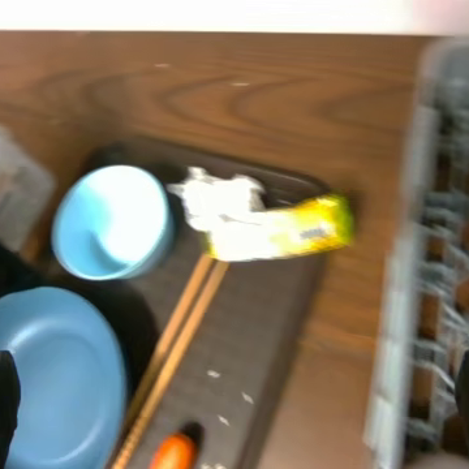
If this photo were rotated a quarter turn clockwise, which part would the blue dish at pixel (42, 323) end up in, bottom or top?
Top
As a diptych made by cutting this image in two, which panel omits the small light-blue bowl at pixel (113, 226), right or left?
Right
